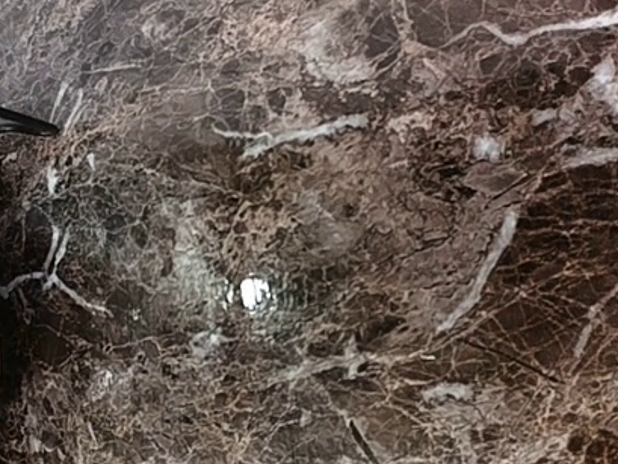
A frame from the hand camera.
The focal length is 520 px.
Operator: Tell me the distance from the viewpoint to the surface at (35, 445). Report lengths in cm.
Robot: 22.6 cm
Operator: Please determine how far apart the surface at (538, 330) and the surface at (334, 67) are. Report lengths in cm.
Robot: 10.6 cm
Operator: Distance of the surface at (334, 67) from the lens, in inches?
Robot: 6.7 in
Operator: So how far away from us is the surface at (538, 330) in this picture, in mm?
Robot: 135 mm
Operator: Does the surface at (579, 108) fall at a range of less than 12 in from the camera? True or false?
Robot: true
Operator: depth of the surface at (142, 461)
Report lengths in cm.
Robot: 19.2 cm
